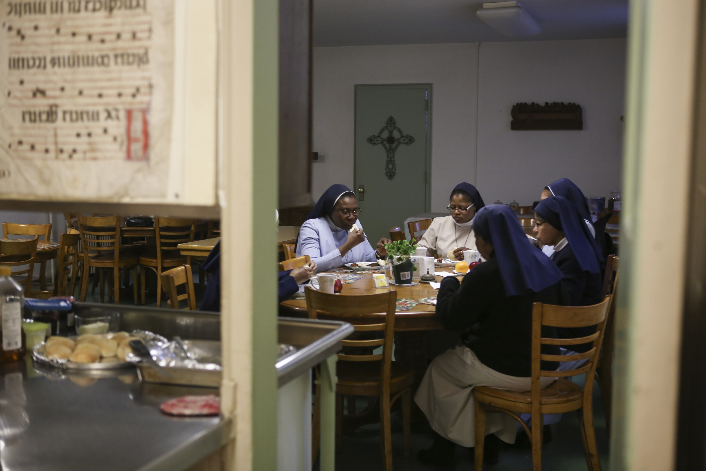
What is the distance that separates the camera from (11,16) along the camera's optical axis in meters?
1.09

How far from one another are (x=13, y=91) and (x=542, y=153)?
7685mm

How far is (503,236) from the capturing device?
2.59 meters

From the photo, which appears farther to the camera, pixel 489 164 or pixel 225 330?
pixel 489 164

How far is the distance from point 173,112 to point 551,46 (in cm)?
781

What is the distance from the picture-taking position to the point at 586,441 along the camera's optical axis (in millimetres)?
2611

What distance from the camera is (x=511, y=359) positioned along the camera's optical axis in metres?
2.66

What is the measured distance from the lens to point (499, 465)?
112 inches

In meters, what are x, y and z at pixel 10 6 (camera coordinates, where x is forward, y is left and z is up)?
(1.09, 0.63, 0.42)

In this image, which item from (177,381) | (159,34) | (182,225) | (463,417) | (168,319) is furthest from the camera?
(182,225)

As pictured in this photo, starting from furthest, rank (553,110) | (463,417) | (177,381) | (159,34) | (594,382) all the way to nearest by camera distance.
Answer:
(553,110), (594,382), (463,417), (177,381), (159,34)

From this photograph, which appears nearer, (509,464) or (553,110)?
(509,464)

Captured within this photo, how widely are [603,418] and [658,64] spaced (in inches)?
123

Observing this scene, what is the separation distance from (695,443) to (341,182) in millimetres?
7994

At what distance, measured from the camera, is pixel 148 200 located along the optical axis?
1.03m

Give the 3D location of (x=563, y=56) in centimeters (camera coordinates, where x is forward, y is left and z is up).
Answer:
(787, -278, 236)

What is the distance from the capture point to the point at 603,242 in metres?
4.30

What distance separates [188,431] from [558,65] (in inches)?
312

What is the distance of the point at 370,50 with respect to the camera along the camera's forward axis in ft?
27.7

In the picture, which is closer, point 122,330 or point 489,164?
point 122,330

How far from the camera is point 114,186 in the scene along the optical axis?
3.45 feet

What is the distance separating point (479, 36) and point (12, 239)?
6022 mm

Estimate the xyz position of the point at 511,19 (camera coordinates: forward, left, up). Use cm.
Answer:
(624, -166, 226)
